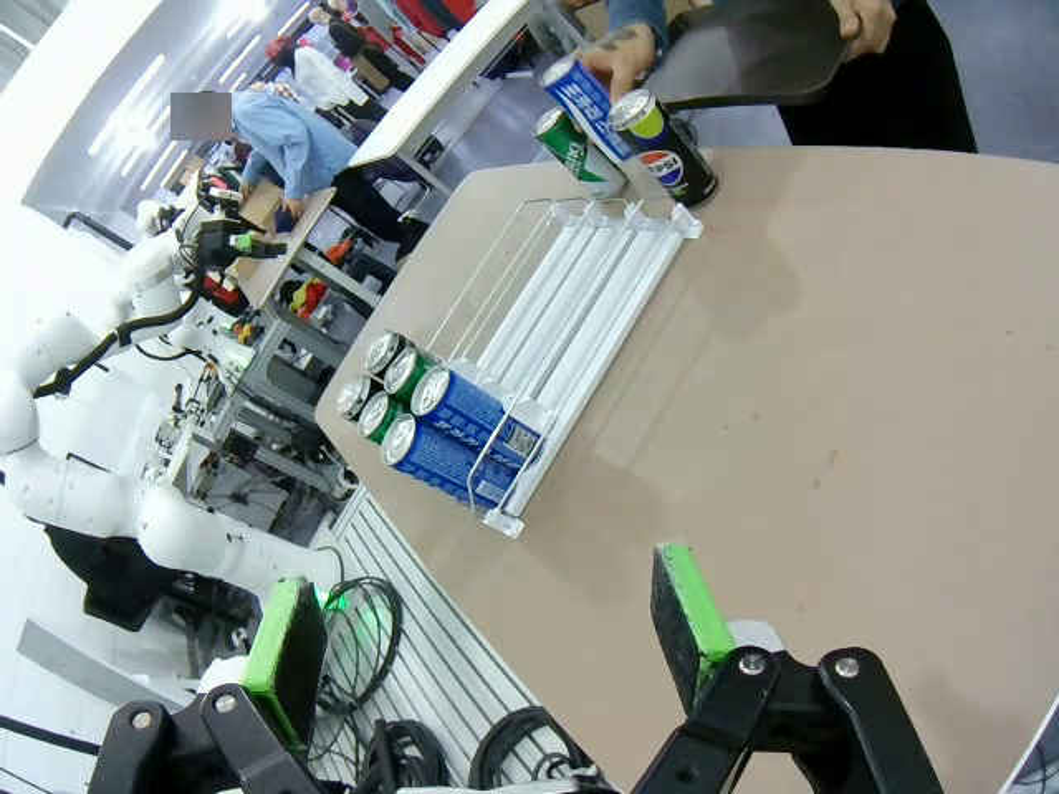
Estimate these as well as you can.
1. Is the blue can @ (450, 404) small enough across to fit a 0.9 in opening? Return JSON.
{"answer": false}
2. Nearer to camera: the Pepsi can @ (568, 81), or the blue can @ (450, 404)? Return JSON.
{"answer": "blue can"}
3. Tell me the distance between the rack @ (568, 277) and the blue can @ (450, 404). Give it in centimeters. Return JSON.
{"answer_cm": 27.7}
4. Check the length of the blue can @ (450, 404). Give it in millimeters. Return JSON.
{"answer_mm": 131}
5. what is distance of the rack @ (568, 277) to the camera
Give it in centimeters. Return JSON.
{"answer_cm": 72.7}
